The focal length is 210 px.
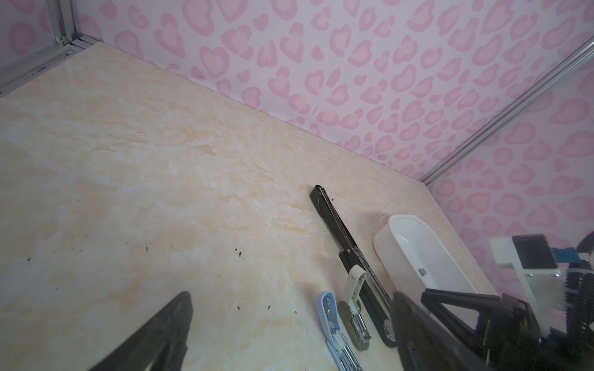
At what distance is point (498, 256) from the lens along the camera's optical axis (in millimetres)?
235

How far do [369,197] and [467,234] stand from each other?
0.461 m

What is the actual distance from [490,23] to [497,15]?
1.7cm

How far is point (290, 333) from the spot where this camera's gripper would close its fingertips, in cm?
22.1

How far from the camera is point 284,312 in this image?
11.20 inches

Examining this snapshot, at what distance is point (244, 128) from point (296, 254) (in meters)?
0.308

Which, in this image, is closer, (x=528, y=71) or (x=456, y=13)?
(x=456, y=13)

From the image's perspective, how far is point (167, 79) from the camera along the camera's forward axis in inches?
18.99

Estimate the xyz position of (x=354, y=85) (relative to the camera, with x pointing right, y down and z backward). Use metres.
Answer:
(0.190, -0.273, -0.607)

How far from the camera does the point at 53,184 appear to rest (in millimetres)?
249

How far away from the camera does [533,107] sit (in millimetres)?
661

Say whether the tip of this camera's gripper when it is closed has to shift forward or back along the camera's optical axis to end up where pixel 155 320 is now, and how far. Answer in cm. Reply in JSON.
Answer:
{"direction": "back", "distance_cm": 1.9}

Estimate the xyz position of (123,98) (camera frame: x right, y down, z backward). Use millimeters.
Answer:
(-308, -151, -386)

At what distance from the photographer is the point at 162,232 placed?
0.274 metres

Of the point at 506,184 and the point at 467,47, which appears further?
the point at 506,184

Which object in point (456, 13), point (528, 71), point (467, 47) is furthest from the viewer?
point (528, 71)

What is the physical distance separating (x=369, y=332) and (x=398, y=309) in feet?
0.998

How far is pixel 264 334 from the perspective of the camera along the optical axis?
25.6 centimetres

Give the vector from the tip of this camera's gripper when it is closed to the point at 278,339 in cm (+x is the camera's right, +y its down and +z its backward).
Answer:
(-1.2, 13.1, -16.7)

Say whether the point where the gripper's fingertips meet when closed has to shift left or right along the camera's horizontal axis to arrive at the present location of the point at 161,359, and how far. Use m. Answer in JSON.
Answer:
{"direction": "left", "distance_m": 0.046}

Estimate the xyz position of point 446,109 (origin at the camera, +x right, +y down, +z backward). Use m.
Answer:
(0.524, -0.235, -0.688)

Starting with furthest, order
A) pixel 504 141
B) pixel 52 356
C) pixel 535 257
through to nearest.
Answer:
1. pixel 504 141
2. pixel 535 257
3. pixel 52 356

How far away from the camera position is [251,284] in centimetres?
28.7

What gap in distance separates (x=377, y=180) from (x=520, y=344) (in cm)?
50.8

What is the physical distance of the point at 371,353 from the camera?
30.7 cm

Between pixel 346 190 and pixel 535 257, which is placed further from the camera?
pixel 346 190

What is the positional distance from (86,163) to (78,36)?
0.381 meters
